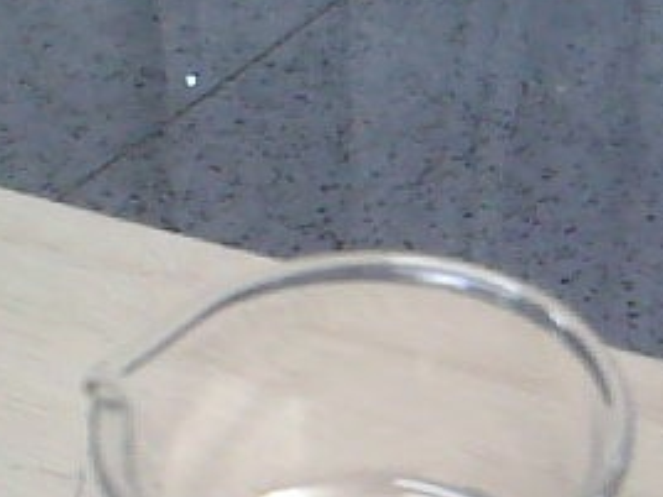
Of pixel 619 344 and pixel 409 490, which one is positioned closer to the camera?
pixel 409 490

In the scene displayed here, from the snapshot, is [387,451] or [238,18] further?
[238,18]

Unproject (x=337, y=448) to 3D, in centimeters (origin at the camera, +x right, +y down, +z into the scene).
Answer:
(0.1, 2.9, 17.6)

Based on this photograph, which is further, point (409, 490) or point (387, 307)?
point (387, 307)

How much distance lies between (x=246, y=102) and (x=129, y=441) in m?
0.20

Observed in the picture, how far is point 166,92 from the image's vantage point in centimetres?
34.5

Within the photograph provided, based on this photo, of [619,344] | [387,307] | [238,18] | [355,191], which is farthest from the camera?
[238,18]

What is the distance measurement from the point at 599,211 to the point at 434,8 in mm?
135

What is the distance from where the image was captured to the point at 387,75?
351 millimetres

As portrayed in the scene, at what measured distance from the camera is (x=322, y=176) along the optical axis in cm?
30.0

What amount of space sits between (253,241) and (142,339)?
65mm

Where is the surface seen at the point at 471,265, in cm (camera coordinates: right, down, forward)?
(3.0, 0.4, 25.8)

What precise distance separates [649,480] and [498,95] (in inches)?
6.95

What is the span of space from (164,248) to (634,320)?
95 millimetres

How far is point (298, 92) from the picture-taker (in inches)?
13.49

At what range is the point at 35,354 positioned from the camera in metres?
0.21

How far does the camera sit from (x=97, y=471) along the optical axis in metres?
0.18

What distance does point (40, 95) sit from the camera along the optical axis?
34.6cm

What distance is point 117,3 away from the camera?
0.40 metres

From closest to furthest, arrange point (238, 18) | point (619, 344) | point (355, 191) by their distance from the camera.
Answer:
point (619, 344), point (355, 191), point (238, 18)

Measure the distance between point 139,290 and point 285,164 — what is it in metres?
0.09

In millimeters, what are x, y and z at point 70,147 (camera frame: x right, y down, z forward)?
(-67, -26, 318)

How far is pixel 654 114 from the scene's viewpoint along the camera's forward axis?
0.32 m
